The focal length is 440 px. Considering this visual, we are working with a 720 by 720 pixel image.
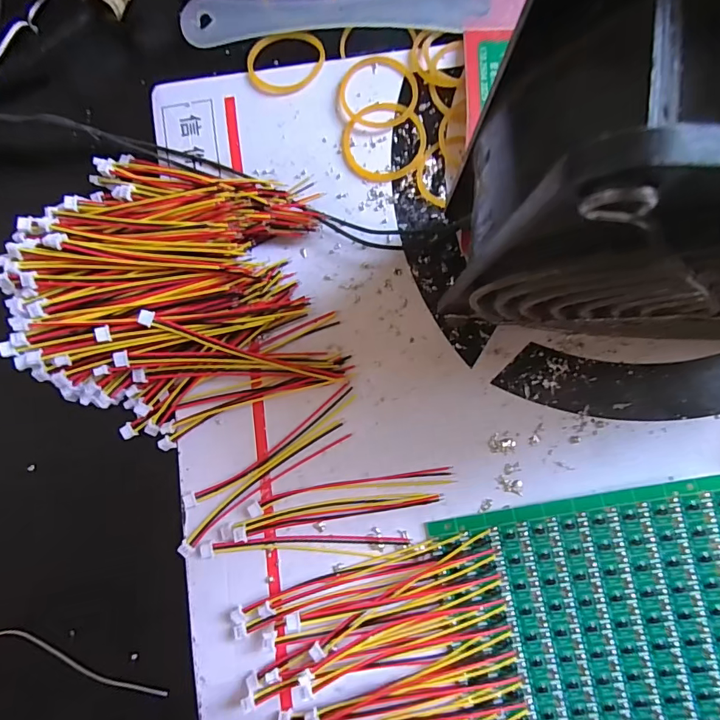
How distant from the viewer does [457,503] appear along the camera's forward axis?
0.511 ft

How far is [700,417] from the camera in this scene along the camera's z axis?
0.156 meters

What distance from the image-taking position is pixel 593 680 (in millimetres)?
148

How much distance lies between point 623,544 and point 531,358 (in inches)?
2.72

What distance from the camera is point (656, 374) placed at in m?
0.159

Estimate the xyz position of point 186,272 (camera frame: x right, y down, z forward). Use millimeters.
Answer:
(-61, -31, 156)

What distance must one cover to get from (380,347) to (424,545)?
0.071m

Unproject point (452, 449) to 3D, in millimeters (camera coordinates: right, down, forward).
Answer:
(33, 32, 158)

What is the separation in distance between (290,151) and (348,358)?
83 mm

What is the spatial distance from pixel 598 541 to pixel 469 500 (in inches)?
1.74

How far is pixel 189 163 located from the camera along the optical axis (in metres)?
0.173

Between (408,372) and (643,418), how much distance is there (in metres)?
0.085

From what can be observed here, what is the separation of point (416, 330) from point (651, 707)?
14.7 centimetres

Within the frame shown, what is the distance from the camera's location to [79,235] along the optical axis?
0.155 metres

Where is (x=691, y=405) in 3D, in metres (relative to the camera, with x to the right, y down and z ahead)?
(0.118, 0.016, 0.157)

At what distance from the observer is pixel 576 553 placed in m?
0.151

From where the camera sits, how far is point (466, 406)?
0.159 metres

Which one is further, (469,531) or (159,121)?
(159,121)

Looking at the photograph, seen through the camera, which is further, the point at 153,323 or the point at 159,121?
the point at 159,121

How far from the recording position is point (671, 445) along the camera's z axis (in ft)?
0.514
